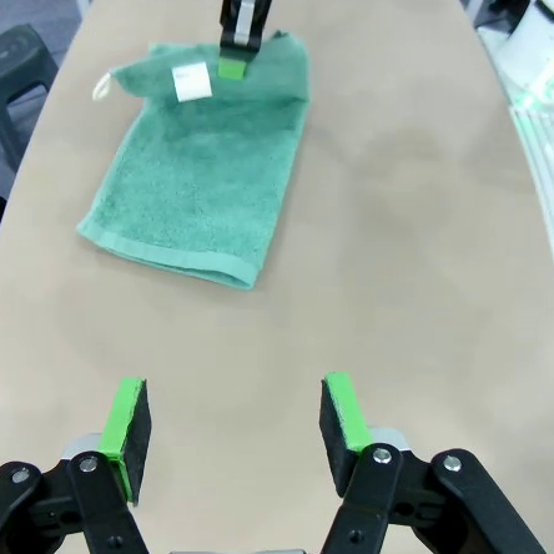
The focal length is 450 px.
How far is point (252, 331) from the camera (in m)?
0.383
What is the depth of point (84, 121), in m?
0.483
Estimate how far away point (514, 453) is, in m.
0.332
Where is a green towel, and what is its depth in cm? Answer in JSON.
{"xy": [190, 197], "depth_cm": 42.4}
